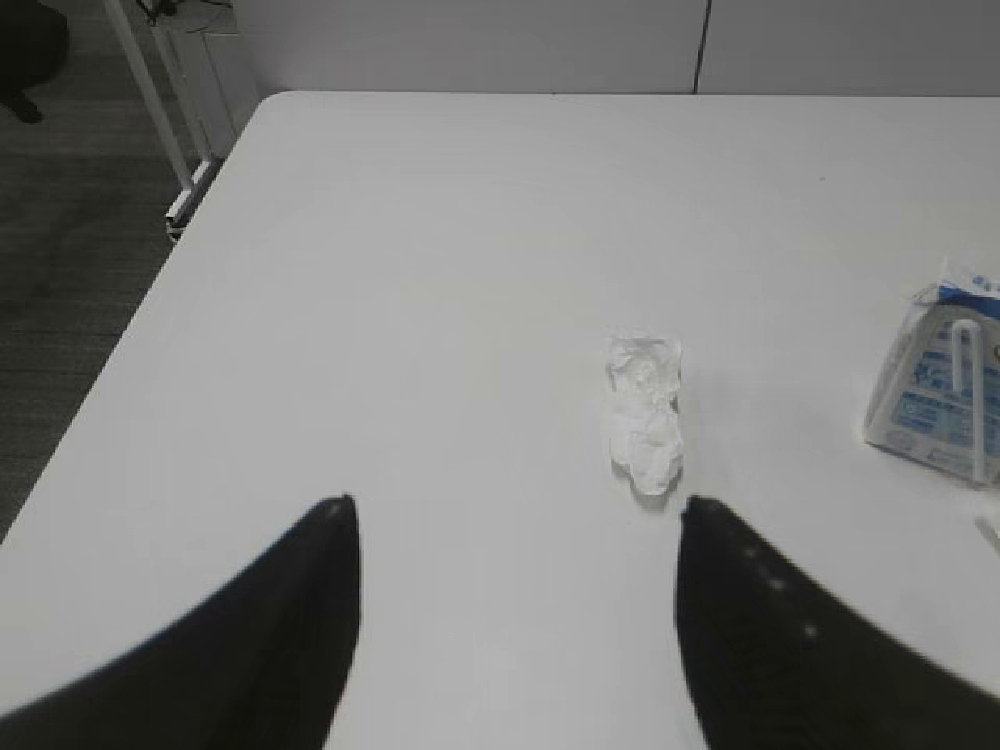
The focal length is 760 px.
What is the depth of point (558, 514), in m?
0.40
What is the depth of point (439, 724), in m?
0.33
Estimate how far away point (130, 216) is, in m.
1.57
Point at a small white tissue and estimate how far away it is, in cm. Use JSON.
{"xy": [644, 366], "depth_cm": 44.3}
